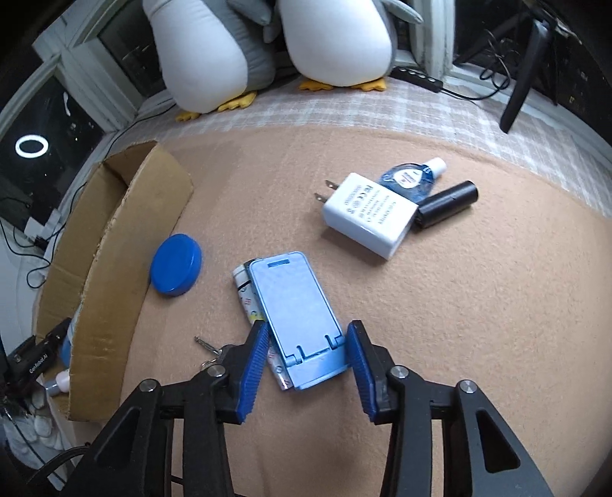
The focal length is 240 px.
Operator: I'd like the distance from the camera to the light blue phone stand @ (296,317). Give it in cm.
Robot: 12
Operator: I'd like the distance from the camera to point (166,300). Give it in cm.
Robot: 17
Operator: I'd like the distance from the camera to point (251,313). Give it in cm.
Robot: 14
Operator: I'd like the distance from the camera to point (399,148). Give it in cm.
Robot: 17
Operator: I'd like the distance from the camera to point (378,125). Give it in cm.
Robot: 18
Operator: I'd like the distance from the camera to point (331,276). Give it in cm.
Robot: 14
